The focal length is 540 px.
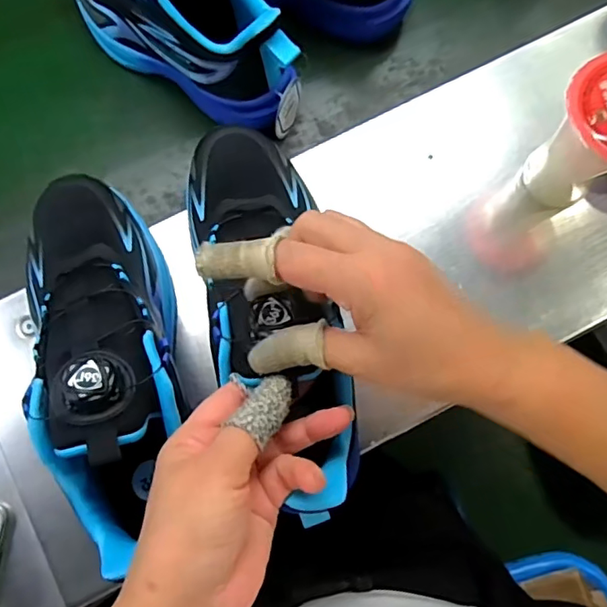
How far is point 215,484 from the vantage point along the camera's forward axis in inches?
8.90

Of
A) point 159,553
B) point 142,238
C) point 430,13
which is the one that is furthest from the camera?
point 430,13

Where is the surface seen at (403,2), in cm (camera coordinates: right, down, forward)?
(8.6, -26.0, 47.9)

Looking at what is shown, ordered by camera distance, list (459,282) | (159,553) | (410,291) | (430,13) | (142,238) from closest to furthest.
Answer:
(159,553), (410,291), (142,238), (459,282), (430,13)

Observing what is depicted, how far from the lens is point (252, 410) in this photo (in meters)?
0.260

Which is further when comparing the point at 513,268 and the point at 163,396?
the point at 513,268

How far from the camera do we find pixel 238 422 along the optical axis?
25.2 cm

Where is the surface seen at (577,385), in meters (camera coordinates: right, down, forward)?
(0.116, 0.036, 0.232)

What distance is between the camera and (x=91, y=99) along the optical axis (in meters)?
0.502

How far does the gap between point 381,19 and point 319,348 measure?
0.358 metres

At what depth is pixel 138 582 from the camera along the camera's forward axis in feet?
0.686

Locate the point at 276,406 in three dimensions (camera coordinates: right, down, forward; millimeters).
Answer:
(-14, 52, 267)

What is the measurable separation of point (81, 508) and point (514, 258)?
0.449 m

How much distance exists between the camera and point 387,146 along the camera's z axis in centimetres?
47.2

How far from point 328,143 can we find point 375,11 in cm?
12.1

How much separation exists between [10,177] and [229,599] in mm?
421

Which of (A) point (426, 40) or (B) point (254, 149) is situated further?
(A) point (426, 40)

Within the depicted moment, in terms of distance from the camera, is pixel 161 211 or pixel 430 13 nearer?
pixel 161 211

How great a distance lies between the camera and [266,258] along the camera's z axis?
244mm

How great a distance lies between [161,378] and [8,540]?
0.693ft

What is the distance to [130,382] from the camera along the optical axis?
29.0cm

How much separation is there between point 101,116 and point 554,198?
40.0 centimetres

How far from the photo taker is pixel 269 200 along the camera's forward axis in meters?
0.362
